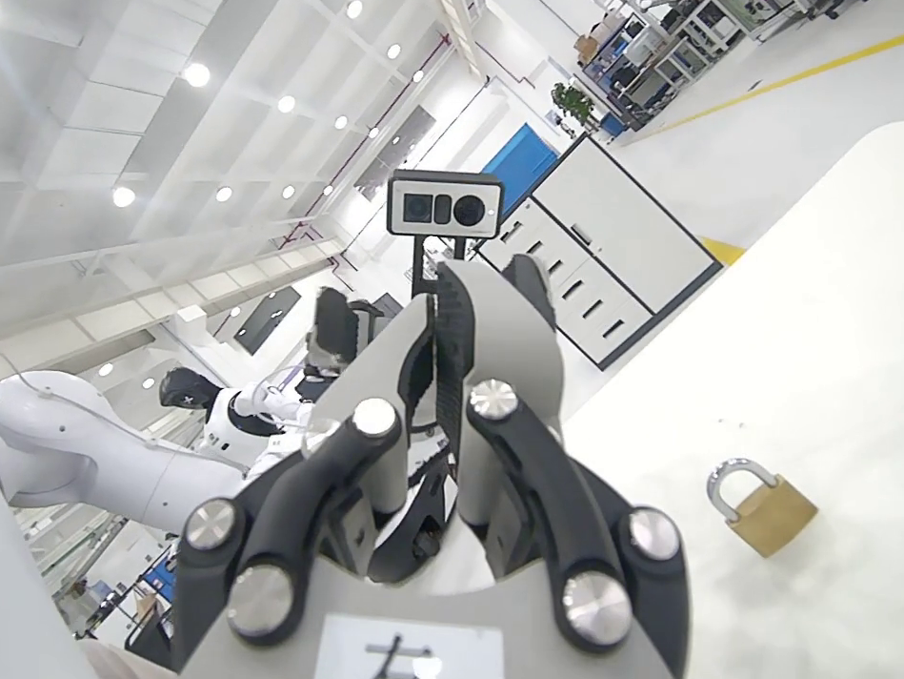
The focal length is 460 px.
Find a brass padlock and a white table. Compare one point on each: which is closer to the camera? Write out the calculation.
Brass padlock: at (760, 504), depth: about 25.8 cm
White table: at (892, 287), depth: about 31.6 cm
Compare the depths: 25.8 < 31.6
Answer: brass padlock
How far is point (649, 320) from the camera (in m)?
2.15
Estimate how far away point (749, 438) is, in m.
0.34
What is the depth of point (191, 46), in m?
3.53
